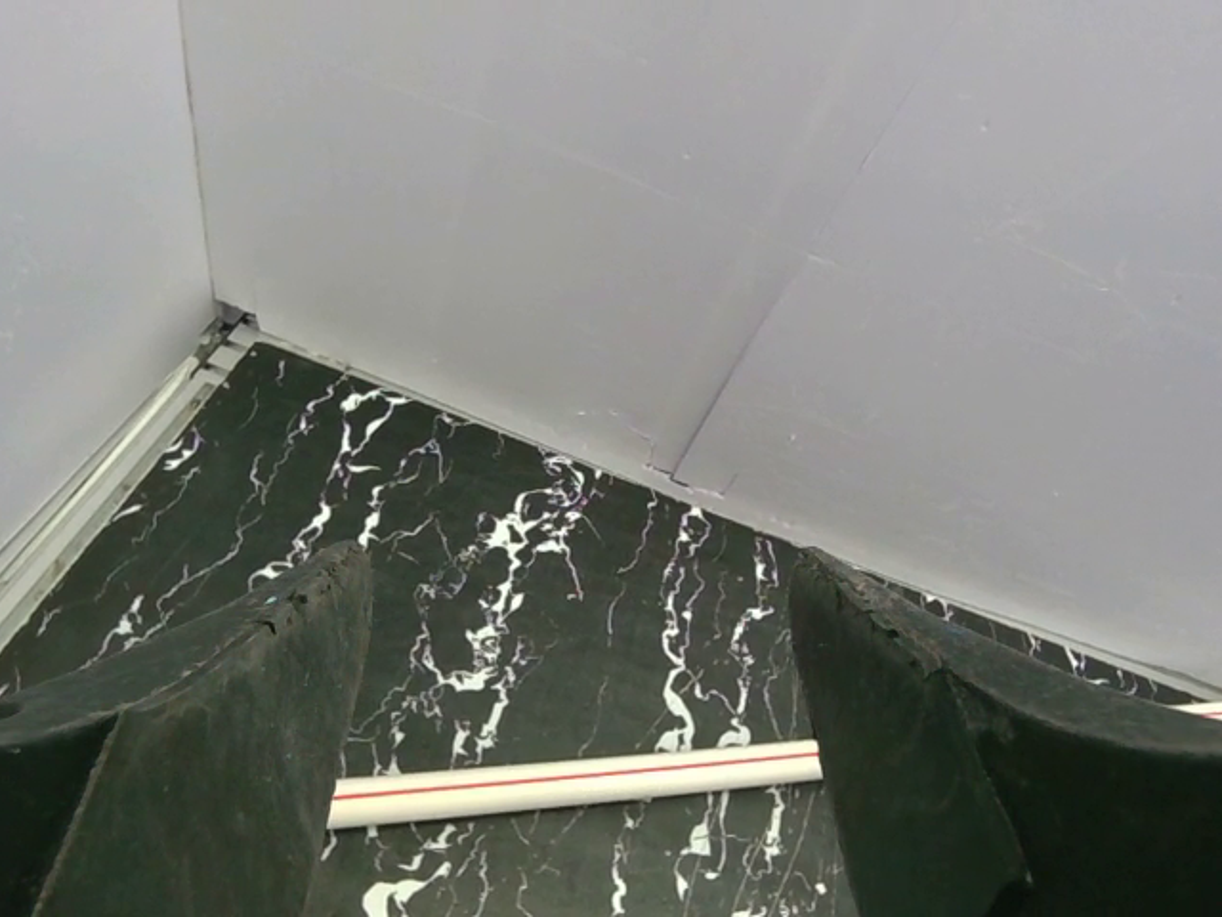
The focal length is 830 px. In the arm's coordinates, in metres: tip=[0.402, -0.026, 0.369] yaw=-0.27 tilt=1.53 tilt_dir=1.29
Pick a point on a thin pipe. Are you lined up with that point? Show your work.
Thin pipe: at (560, 778)
Going straight down, the gripper lands at: (405, 910)
Offset right in the picture ≈ 0.077 m
Offset up in the picture ≈ 0.068 m
Picture right, in the arm's axes = (cos(yaw), sin(yaw)) = (cos(-0.27), sin(-0.27)) = (0.964, -0.267)
Picture up, in the arm's axes = (-sin(yaw), cos(yaw)) = (0.267, 0.964)
Move = offset right × picture right + offset up × picture up = 0.077 × (0.964, -0.267) + 0.068 × (0.267, 0.964) = (0.092, 0.045) m
New position = tip + move = (0.402, -0.026) + (0.092, 0.045) = (0.494, 0.019) m
Distance to move = √(0.092² + 0.045²) = 0.102 m
Lined up (within 0.02 m)? 0.102 ≥ 0.02, so no
